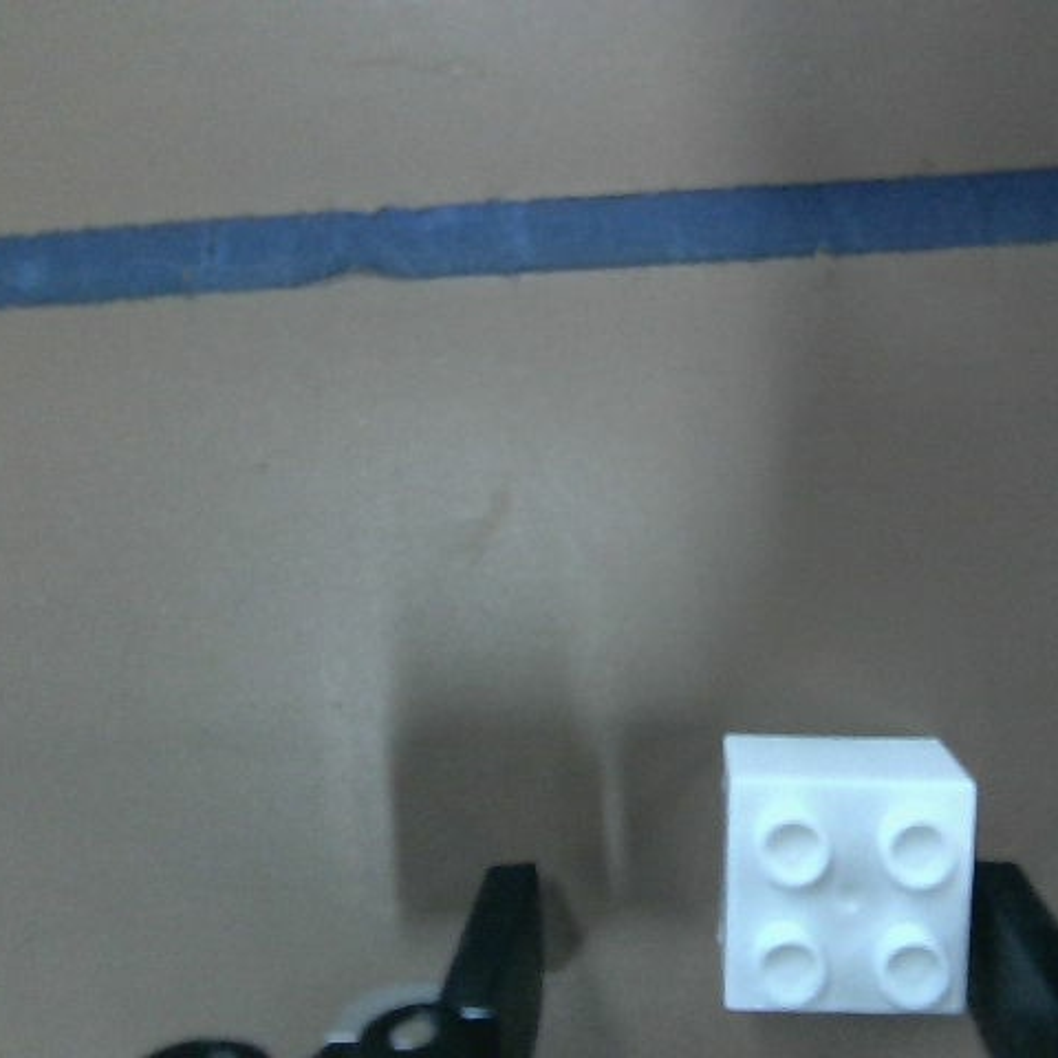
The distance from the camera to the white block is 5.4 in.
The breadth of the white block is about 1.3 in.
